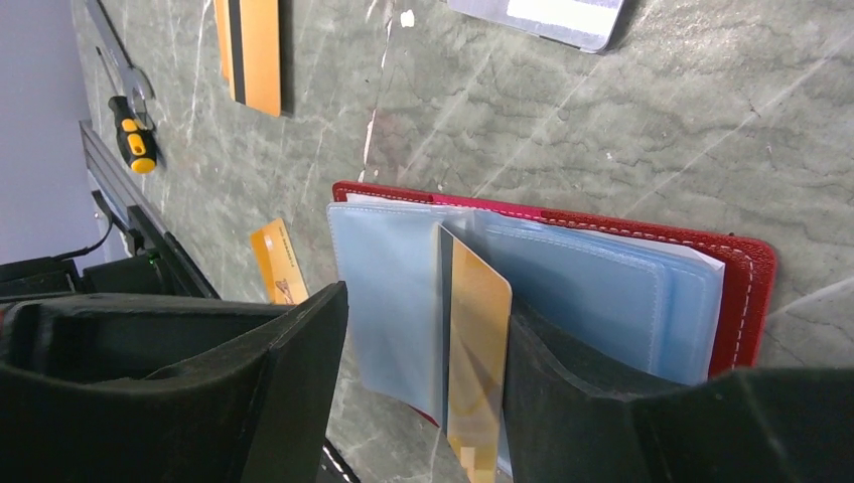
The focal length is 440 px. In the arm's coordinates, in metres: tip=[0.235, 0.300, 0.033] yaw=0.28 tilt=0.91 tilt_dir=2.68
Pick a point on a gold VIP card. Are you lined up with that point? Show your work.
Gold VIP card: pixel (475, 289)
Going straight down, the gripper lands at: (439, 285)
Offset right in the picture ≈ 0.023 m
Offset up in the picture ≈ 0.008 m
Picture right, in the arm's axes = (cos(yaw), sin(yaw)) = (cos(0.28), sin(0.28)) = (0.961, 0.276)
Picture up, in the arm's axes = (-sin(yaw), cos(yaw)) = (-0.276, 0.961)
Move = offset right * picture right + offset up * picture up = 0.023 * (0.961, 0.276) + 0.008 * (-0.276, 0.961) = (0.020, 0.014) m
Goal = tip + move = (0.235, 0.300) + (0.020, 0.014) = (0.255, 0.314) m
Length of the move = sqrt(0.020^2 + 0.014^2) = 0.024 m
Lined up (within 0.02 m)? 0.024 >= 0.02, so no
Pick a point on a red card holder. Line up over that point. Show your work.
Red card holder: pixel (748, 257)
Going straight down, the gripper lands at: (439, 285)
Offset right in the picture ≈ 0.085 m
Offset up in the picture ≈ 0.029 m
Picture right, in the arm's axes = (cos(yaw), sin(yaw)) = (cos(0.28), sin(0.28)) = (0.961, 0.276)
Picture up, in the arm's axes = (-sin(yaw), cos(yaw)) = (-0.276, 0.961)
Move = offset right * picture right + offset up * picture up = 0.085 * (0.961, 0.276) + 0.029 * (-0.276, 0.961) = (0.074, 0.051) m
Goal = tip + move = (0.235, 0.300) + (0.074, 0.051) = (0.309, 0.351) m
Length of the move = sqrt(0.074^2 + 0.051^2) = 0.090 m
Lined up before the move (within 0.02 m)? 0.090 >= 0.02, so no
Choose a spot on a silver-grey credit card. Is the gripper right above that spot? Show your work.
Silver-grey credit card: pixel (576, 22)
Going straight down, the gripper lands at: (439, 285)
Offset right in the picture ≈ 0.040 m
Offset up in the picture ≈ 0.082 m
Picture right, in the arm's axes = (cos(yaw), sin(yaw)) = (cos(0.28), sin(0.28)) = (0.961, 0.276)
Picture up, in the arm's axes = (-sin(yaw), cos(yaw)) = (-0.276, 0.961)
Move = offset right * picture right + offset up * picture up = 0.040 * (0.961, 0.276) + 0.082 * (-0.276, 0.961) = (0.016, 0.090) m
Goal = tip + move = (0.235, 0.300) + (0.016, 0.090) = (0.251, 0.390) m
Length of the move = sqrt(0.016^2 + 0.090^2) = 0.091 m
Lined up (within 0.02 m)? 0.091 >= 0.02, so no
